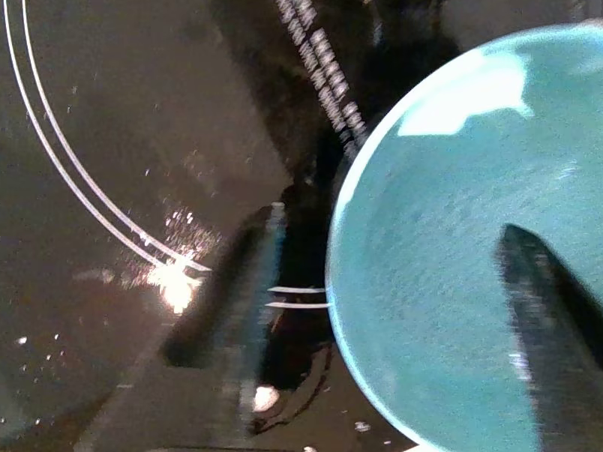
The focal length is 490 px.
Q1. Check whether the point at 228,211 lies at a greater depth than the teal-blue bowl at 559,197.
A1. Yes

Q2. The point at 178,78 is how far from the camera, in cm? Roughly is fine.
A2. Approximately 16 cm

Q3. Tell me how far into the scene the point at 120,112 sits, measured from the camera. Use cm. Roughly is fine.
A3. Approximately 17 cm

